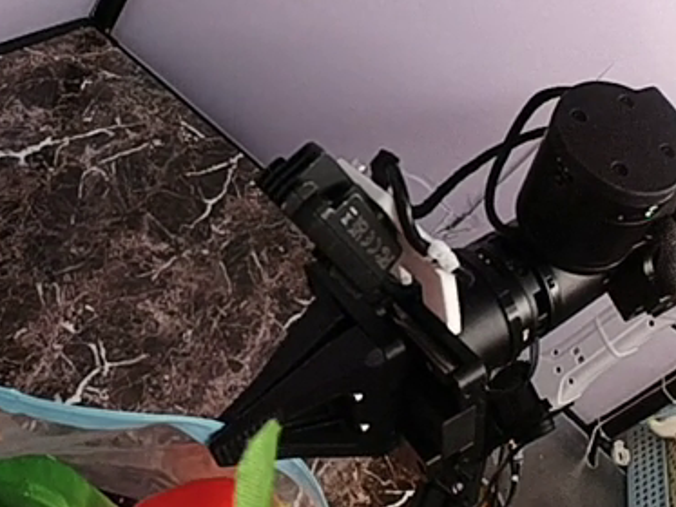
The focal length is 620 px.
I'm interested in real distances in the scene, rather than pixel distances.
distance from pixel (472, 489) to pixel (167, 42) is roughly 744 mm
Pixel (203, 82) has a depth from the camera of 883 mm.
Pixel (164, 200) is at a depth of 682 mm.
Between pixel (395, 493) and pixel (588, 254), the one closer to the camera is pixel (588, 254).
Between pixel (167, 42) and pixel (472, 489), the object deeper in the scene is pixel (167, 42).
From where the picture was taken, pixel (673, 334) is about 821 mm away.
